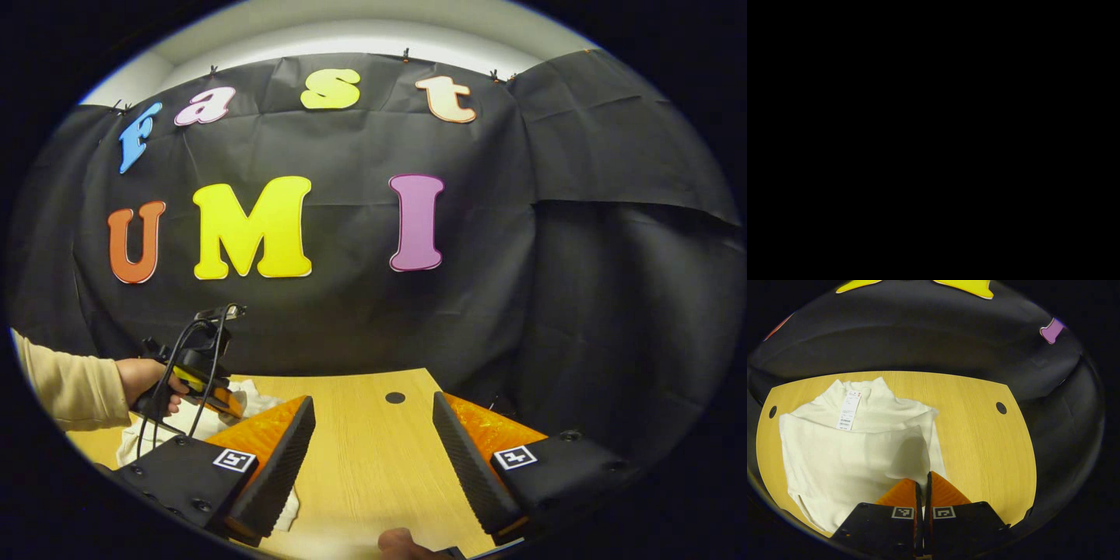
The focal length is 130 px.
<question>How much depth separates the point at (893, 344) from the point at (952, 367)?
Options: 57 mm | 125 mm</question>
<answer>125 mm</answer>
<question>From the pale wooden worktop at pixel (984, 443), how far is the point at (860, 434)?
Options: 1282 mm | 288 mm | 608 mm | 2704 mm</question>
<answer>288 mm</answer>
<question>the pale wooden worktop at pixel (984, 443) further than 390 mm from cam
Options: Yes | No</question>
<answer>No</answer>
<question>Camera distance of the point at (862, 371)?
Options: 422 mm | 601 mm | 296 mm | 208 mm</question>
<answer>296 mm</answer>
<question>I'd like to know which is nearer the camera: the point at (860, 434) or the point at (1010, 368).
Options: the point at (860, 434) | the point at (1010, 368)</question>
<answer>the point at (860, 434)</answer>
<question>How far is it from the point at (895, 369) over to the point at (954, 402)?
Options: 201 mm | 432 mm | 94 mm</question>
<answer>201 mm</answer>
